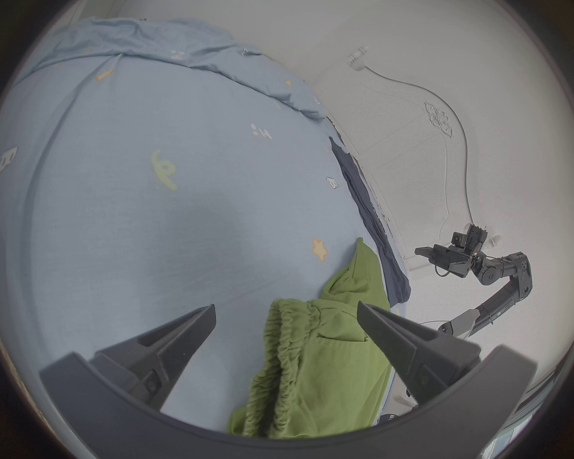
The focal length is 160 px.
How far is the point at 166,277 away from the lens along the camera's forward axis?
0.316 feet

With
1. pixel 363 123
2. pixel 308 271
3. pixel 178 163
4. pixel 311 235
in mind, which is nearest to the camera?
pixel 178 163

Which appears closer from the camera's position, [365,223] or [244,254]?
[244,254]

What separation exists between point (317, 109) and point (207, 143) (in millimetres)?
600

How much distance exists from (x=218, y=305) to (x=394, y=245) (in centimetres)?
87.6

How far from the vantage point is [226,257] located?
0.451 ft

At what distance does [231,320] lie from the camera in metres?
0.12

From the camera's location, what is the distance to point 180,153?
139 mm

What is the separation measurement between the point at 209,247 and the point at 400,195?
931 millimetres

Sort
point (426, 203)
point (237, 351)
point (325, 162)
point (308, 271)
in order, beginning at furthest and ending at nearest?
1. point (426, 203)
2. point (325, 162)
3. point (308, 271)
4. point (237, 351)

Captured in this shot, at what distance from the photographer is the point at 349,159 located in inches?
25.46

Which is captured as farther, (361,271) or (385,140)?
(385,140)

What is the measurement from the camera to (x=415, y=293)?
701 millimetres

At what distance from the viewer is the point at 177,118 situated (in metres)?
0.15

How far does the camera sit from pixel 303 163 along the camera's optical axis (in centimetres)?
33.1

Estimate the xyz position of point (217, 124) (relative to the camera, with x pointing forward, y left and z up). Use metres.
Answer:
(0.195, 0.105, 0.158)

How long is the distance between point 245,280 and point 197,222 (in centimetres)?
7.0

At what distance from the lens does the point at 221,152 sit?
181 millimetres

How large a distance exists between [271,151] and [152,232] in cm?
23.0

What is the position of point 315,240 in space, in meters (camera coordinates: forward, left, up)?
(0.244, -0.045, -0.016)

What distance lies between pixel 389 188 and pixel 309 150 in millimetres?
626

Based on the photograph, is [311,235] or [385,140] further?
[385,140]

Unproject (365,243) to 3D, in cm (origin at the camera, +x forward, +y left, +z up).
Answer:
(40.6, -22.2, -3.9)
